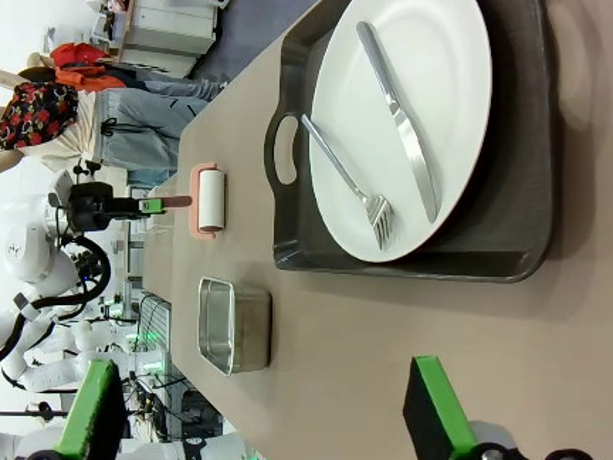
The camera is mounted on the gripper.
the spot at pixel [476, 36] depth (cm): 32.8
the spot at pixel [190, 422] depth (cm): 215.6
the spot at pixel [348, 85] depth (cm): 49.5
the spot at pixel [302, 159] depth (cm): 59.8
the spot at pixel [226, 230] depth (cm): 87.2
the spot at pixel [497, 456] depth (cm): 9.3
